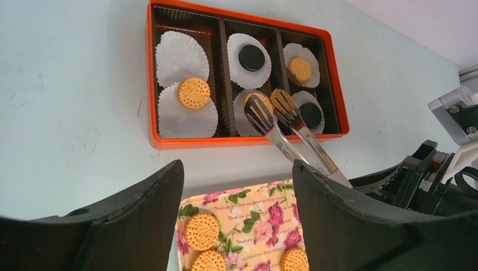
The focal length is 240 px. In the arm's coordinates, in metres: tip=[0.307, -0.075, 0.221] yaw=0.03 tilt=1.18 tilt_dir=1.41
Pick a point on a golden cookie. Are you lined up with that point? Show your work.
Golden cookie: at (201, 228)
Going straight down, the gripper lands at: (177, 185)
Error right in the image: about 0.032 m
Error up in the image: about -0.057 m
Image right, in the arm's axes = (cos(yaw), sin(yaw)) = (cos(0.03), sin(0.03)) = (1.000, 0.030)
Image up, in the arm's axes = (-sin(yaw), cos(yaw)) = (-0.030, 1.000)
Move = error right * image right + error up * image up = 0.032 * (1.000, 0.030) + (-0.057) * (-0.030, 1.000) = (0.034, -0.056) m
New position = tip + move = (0.307, -0.075) + (0.034, -0.056) = (0.341, -0.131) m
Distance to move = sqrt(0.034^2 + (-0.056)^2) = 0.066 m
Lined up (within 0.02 m)? 0.066 >= 0.02, so no
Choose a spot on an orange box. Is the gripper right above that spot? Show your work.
Orange box: at (289, 32)
Going straight down, the gripper lands at: (177, 185)
Error right in the image: about 0.167 m
Error up in the image: about 0.260 m
Image right, in the arm's axes = (cos(yaw), sin(yaw)) = (cos(0.03), sin(0.03)) = (1.000, 0.030)
Image up, in the arm's axes = (-sin(yaw), cos(yaw)) = (-0.030, 1.000)
Move = error right * image right + error up * image up = 0.167 * (1.000, 0.030) + 0.260 * (-0.030, 1.000) = (0.159, 0.265) m
New position = tip + move = (0.307, -0.075) + (0.159, 0.265) = (0.466, 0.190) m
Distance to move = sqrt(0.159^2 + 0.265^2) = 0.309 m
Lined up (within 0.02 m)? 0.309 >= 0.02, so no
